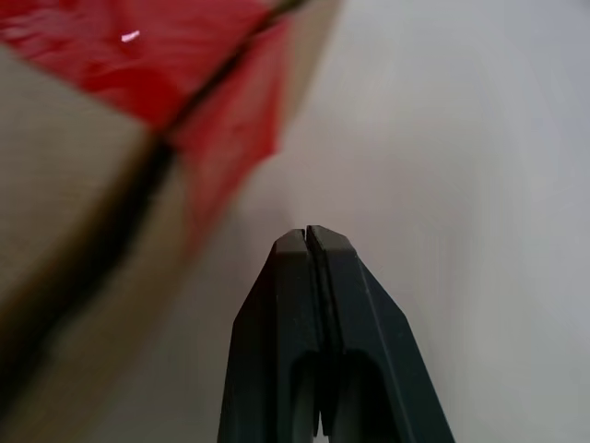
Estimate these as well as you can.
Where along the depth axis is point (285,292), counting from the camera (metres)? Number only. 0.065
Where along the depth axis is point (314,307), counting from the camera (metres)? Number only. 0.064
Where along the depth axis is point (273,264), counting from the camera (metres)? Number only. 0.072
